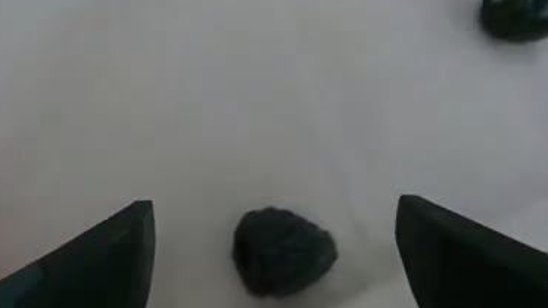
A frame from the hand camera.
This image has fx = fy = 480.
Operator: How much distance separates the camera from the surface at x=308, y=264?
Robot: 12.9 centimeters or so.
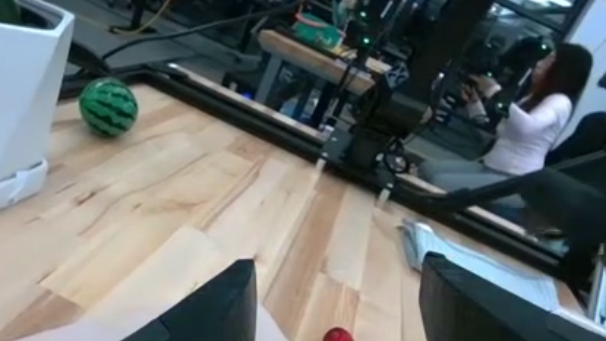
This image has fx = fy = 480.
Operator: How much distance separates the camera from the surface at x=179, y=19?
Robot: 426.9 centimeters or so.
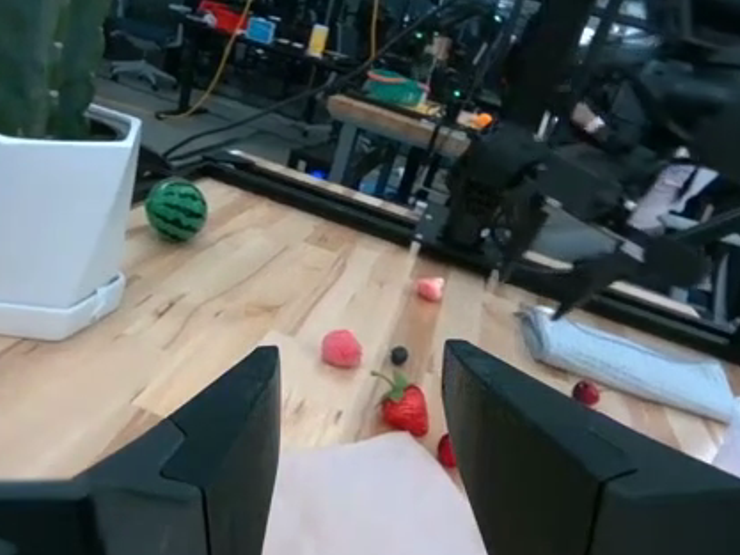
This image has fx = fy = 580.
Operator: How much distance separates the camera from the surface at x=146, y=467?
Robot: 5.9 centimeters or so.
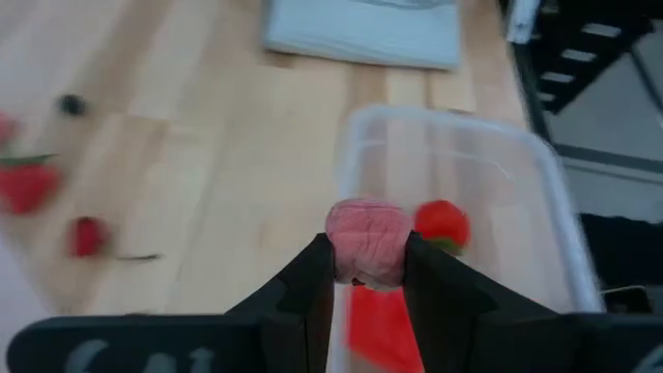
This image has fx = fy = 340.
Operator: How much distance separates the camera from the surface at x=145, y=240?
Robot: 21.8 centimeters or so.
